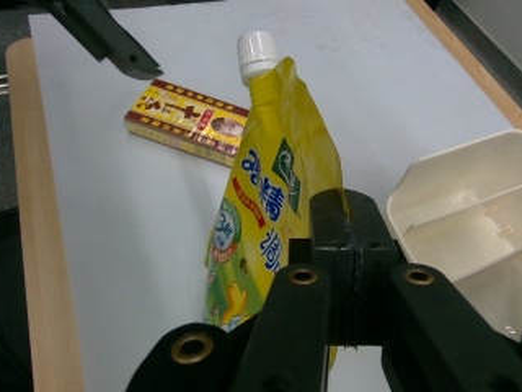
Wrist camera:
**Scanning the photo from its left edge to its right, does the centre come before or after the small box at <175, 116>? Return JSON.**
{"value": "after"}

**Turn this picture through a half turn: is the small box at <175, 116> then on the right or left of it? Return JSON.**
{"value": "right"}

